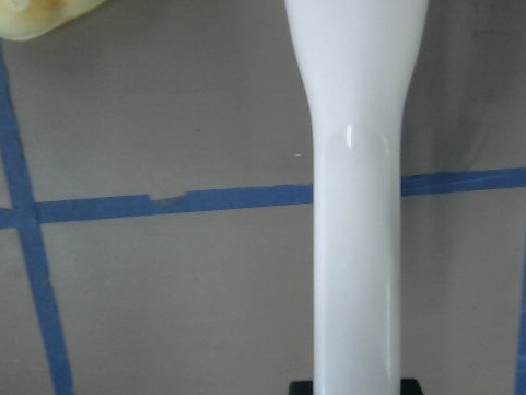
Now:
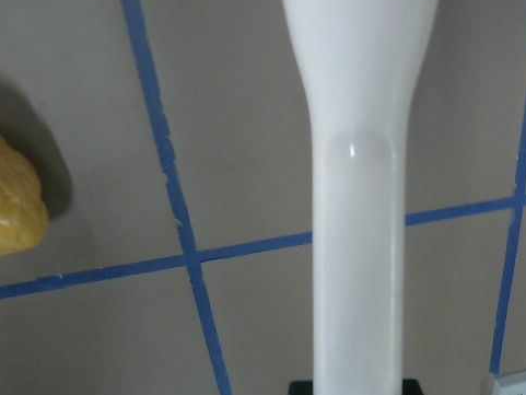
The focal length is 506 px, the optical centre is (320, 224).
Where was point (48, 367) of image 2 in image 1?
out of view
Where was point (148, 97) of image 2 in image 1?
out of view
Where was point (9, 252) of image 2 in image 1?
out of view
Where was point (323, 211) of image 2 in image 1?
moved
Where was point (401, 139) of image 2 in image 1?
moved
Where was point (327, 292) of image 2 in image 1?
moved
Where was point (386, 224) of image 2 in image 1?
moved
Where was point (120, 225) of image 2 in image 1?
out of view
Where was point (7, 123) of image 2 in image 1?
out of view
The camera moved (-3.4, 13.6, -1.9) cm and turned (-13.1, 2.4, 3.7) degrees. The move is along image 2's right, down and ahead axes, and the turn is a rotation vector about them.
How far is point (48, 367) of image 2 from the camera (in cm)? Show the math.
Match in image 1: out of view, so can't triangulate
Depth by eye ~ 38.1 cm
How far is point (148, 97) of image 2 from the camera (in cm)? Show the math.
Match in image 1: out of view, so can't triangulate
Depth by eye ~ 29.9 cm
